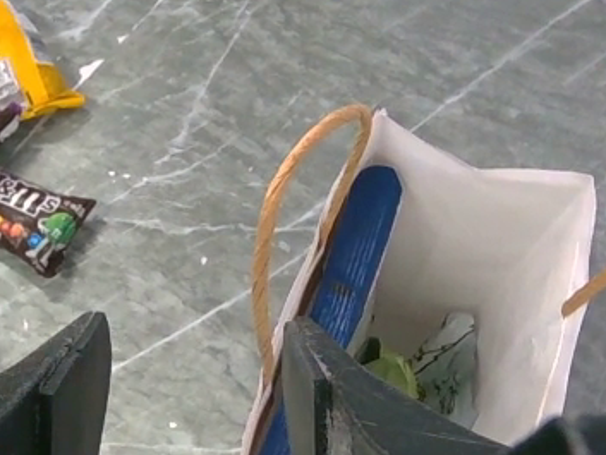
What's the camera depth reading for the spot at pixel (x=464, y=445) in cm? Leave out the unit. 7.9
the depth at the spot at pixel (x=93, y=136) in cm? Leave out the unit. 47.6
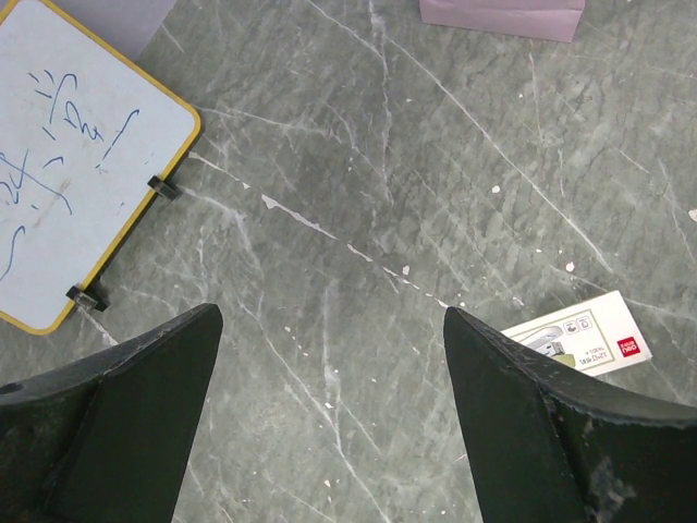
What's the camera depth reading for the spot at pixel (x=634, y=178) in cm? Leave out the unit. 36.7
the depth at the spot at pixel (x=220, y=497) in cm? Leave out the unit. 40.3
